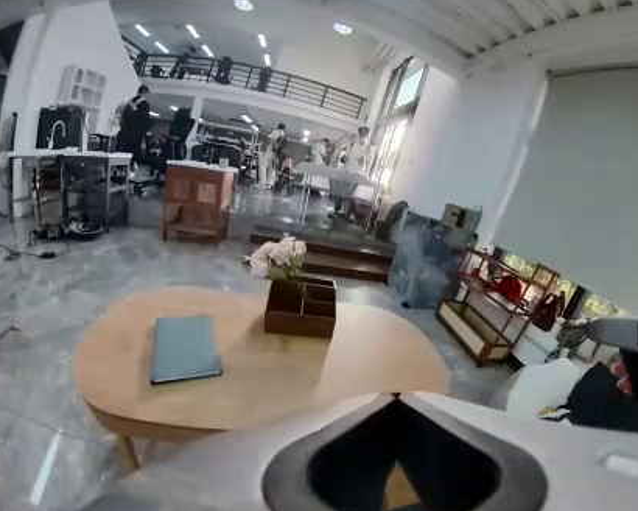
1. Which is closest to the camera between pixel (466, 324) and pixel (304, 226)?
pixel (466, 324)
2. Would pixel (212, 365) be farther from the viewpoint than pixel (414, 310)?
No.
3. Measure how far pixel (414, 310) and pixel (506, 109) are from each other. (Unit: feet) Digits only.
6.7
4. Tell me how far it is between pixel (304, 226) and pixel (212, 365). (Unit: feet) Digits only.
8.2
